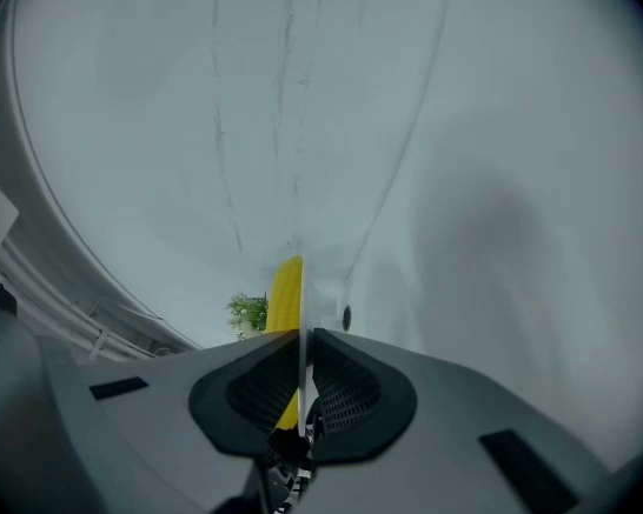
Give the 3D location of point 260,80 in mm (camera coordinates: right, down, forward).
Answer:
(-82, -248, 173)

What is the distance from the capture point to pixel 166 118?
19.8cm

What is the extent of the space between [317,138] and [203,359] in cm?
29.2

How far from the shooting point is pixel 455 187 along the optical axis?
0.143 metres

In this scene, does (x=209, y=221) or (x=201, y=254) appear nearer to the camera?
(x=209, y=221)

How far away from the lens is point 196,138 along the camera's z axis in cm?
23.4

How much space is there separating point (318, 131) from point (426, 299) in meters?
0.267

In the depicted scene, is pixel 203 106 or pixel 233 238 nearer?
pixel 203 106

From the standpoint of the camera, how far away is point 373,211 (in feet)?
1.093

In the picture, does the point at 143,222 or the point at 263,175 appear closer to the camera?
the point at 263,175

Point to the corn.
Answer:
[286, 286]

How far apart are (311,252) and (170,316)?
1664 mm

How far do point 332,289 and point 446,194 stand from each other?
0.454m

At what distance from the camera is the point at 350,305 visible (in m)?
0.451

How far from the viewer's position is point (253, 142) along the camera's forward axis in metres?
0.247

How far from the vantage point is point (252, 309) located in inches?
17.03

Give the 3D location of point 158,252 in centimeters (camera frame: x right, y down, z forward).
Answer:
(-60.6, -0.7, 51.4)

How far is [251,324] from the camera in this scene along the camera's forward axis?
0.428 meters
